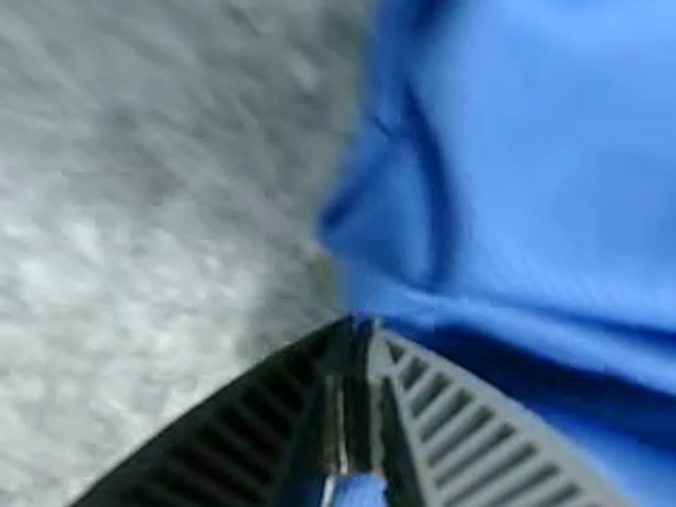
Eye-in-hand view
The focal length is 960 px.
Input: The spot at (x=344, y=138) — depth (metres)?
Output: 0.125
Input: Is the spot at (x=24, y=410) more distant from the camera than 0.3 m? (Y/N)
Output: N.
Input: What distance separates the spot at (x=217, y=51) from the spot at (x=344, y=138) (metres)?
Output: 0.020
